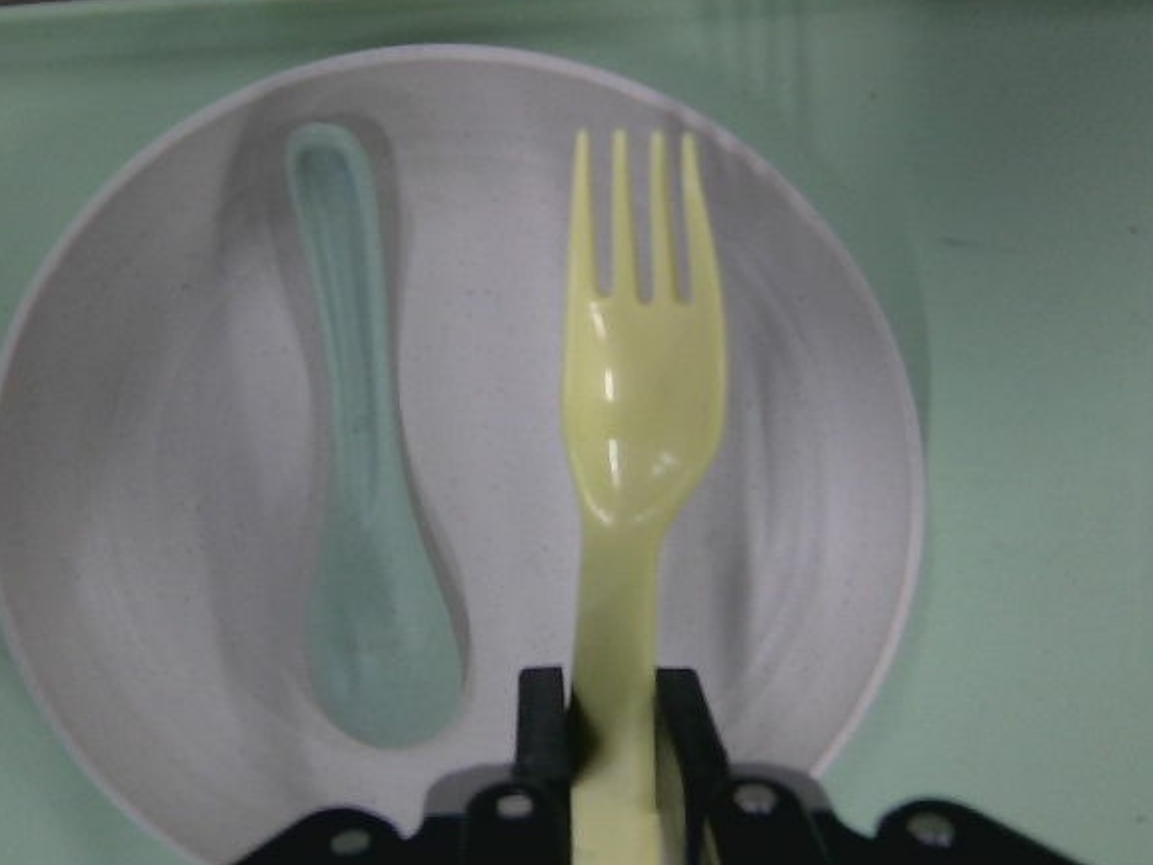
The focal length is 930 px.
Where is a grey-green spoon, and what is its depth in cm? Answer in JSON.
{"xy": [386, 668], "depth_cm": 22.6}
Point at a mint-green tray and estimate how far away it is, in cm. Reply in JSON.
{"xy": [964, 98], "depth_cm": 20.4}
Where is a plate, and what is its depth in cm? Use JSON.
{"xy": [156, 444], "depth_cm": 21.1}
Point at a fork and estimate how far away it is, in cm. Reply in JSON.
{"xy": [644, 368], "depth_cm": 15.5}
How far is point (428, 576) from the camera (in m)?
0.22
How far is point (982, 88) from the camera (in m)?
0.20
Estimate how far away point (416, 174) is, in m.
0.20
